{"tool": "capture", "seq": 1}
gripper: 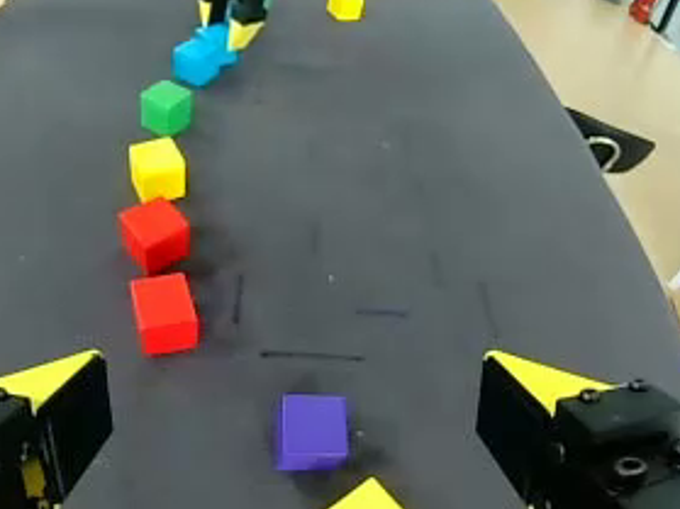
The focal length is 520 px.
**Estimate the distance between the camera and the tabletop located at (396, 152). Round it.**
~42cm.

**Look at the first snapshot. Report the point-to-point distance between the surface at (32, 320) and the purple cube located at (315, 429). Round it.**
~17cm.

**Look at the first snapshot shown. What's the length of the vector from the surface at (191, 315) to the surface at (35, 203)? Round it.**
~15cm.

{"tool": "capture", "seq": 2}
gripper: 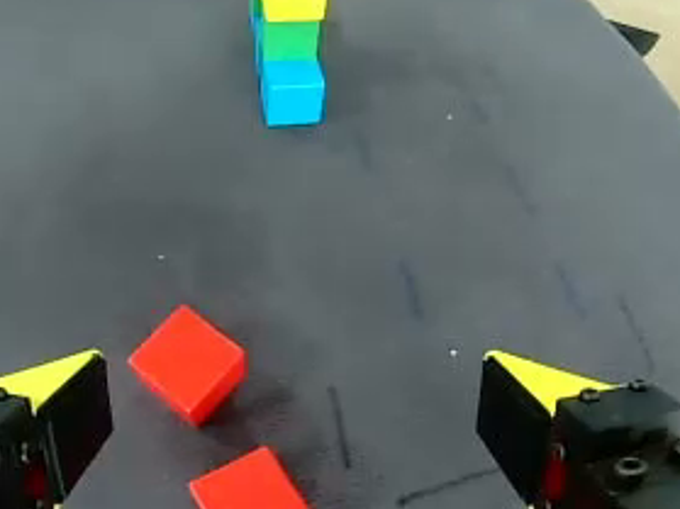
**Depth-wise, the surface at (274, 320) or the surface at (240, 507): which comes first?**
The surface at (240, 507).

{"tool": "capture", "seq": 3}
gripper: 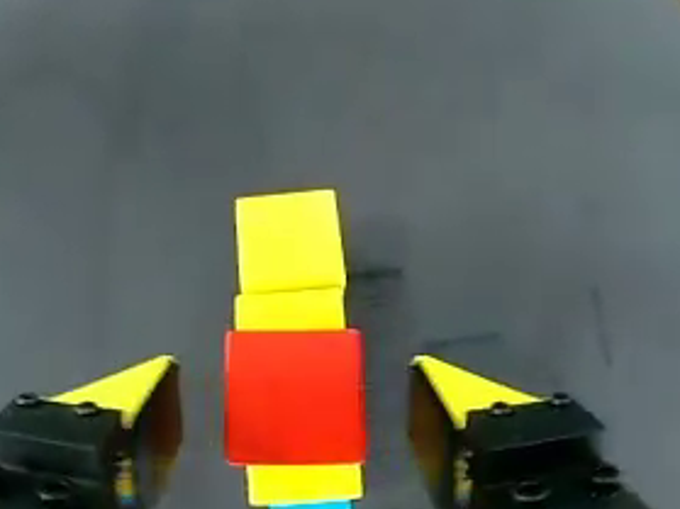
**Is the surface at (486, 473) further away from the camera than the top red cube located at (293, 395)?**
No.

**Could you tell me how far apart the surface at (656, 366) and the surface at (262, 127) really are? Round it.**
~25cm.

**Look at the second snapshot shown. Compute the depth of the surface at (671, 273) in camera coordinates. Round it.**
~26cm.

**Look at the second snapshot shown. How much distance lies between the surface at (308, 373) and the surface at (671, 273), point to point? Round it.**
~22cm.

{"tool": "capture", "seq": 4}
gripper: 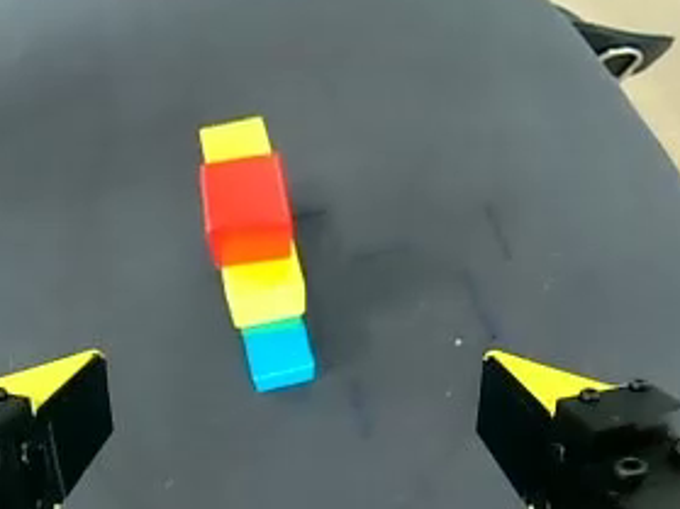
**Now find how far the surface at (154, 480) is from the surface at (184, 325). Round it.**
~9cm.

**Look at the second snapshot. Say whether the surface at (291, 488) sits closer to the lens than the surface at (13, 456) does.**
No.

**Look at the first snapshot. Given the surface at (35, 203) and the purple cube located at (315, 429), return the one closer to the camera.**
The purple cube located at (315, 429).

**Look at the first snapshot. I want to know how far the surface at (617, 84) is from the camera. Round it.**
~262cm.

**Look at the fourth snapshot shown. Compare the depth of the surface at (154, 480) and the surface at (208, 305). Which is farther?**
The surface at (208, 305).

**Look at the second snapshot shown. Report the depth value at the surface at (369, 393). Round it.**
~21cm.

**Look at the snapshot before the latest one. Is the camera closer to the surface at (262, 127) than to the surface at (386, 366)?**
No.

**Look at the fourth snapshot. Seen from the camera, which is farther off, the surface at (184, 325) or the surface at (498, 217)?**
The surface at (498, 217).

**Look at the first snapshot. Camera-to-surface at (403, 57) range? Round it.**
~54cm.

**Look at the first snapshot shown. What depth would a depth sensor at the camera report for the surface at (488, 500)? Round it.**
~25cm.

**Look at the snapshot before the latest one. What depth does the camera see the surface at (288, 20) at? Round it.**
~29cm.

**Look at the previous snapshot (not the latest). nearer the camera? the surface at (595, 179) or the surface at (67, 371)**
The surface at (67, 371).

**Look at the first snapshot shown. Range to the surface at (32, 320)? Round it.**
~25cm.

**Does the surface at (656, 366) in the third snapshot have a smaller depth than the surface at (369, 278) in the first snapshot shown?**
Yes.

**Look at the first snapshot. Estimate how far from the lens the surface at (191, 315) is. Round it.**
~25cm.

